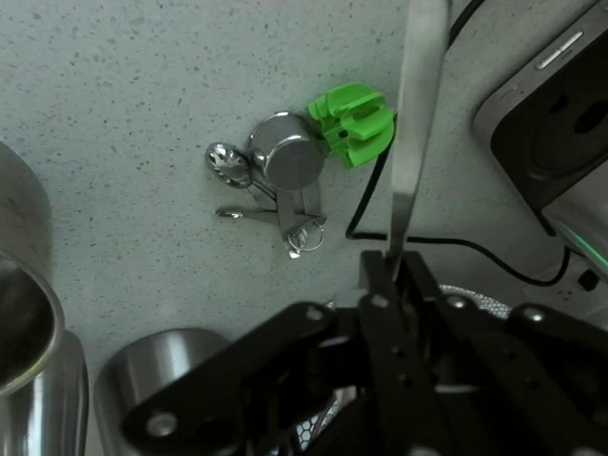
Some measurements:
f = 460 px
estimated depth of pixel (547,330): 0.112 meters.
pixel (263,85)–pixel (132,420) distance: 0.273 meters.
pixel (206,194) observed depth: 0.370 meters.
pixel (583,371) or pixel (263,85) farther away: Pixel (263,85).
distance camera to pixel (132,420): 0.083 meters.
pixel (158,27) camera range: 0.271 meters.
